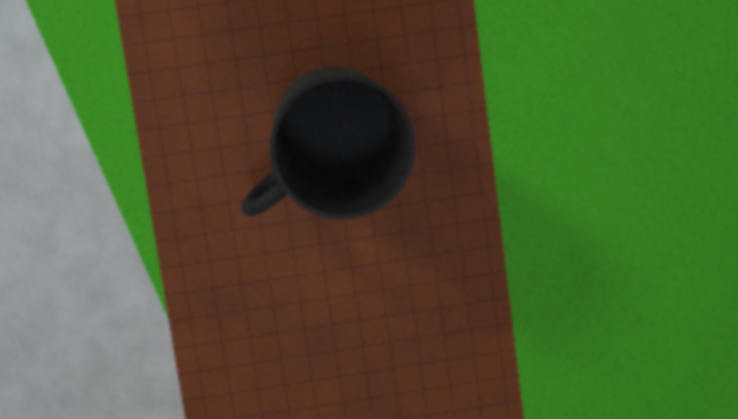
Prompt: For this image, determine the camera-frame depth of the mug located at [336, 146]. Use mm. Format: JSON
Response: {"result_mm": 544}

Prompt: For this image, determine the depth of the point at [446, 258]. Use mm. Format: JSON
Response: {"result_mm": 577}

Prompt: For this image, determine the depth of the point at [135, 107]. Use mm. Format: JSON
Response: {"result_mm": 526}

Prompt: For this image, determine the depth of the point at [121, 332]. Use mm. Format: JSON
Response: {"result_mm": 1277}

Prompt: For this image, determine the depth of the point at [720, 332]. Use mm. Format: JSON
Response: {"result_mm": 614}

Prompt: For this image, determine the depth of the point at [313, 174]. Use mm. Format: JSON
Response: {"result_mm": 548}

